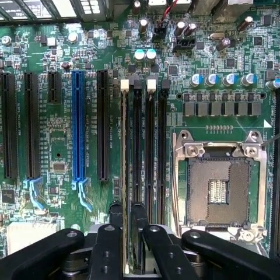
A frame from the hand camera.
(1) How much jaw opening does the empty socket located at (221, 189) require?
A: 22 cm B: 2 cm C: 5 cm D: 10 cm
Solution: C
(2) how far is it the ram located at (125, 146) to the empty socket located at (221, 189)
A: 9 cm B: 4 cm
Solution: A
